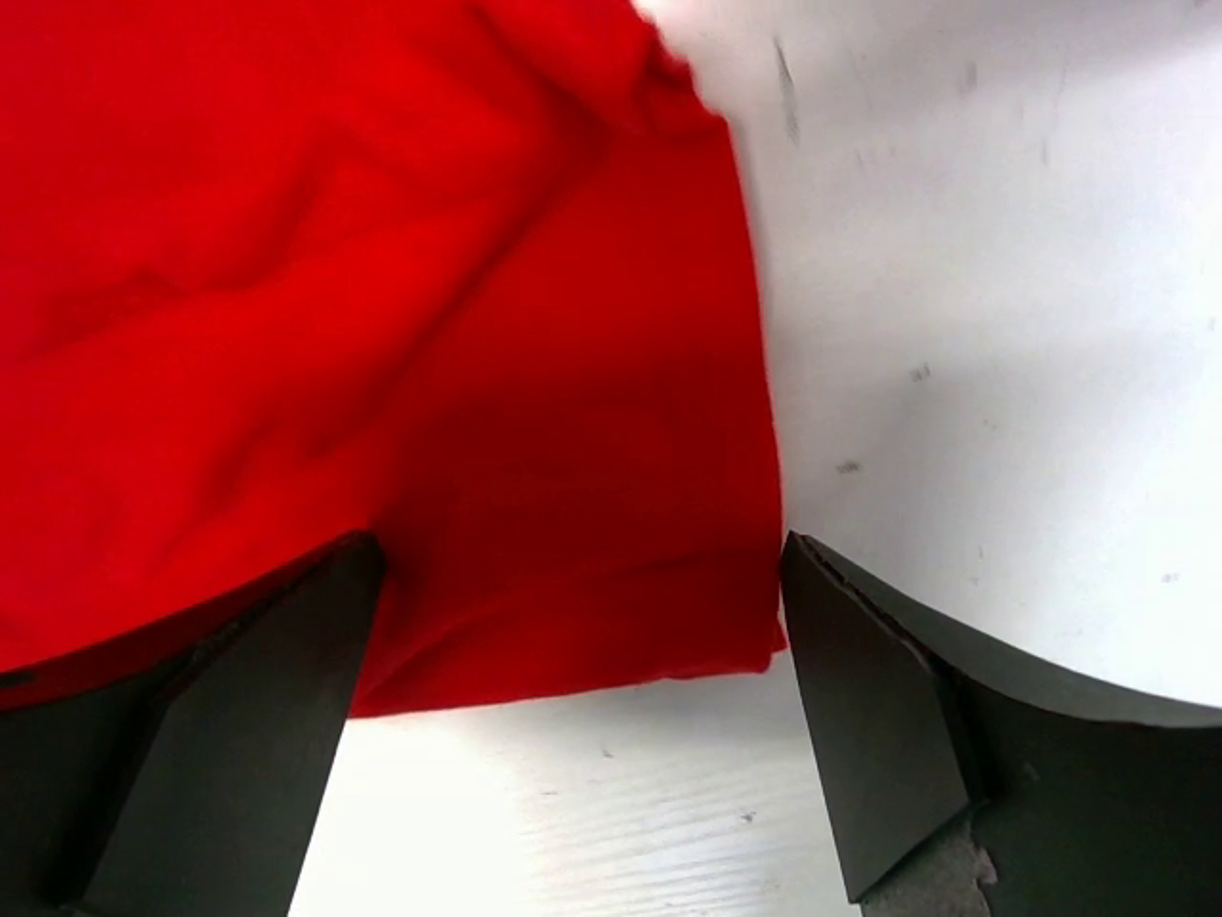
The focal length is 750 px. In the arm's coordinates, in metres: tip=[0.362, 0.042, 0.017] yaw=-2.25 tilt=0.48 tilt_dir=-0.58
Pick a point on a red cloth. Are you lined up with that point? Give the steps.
Red cloth: at (388, 266)
Where the gripper would land: (580, 549)
Error right in the image ~ -0.032 m
Error up in the image ~ 0.056 m
Image right, in the arm's axes = (cos(yaw), sin(yaw)) = (cos(-2.25), sin(-2.25)) = (-0.628, -0.778)
Image up, in the arm's axes = (-sin(yaw), cos(yaw)) = (0.778, -0.628)
Move = error right * image right + error up * image up = -0.032 * (-0.628, -0.778) + 0.056 * (0.778, -0.628) = (0.064, -0.010) m
New position = tip + move = (0.362, 0.042) + (0.064, -0.010) = (0.426, 0.032) m
Length of the move = sqrt(0.064**2 + (-0.010)**2) = 0.065 m
Lined up (within 0.02 m)? 0.065 >= 0.02, so no
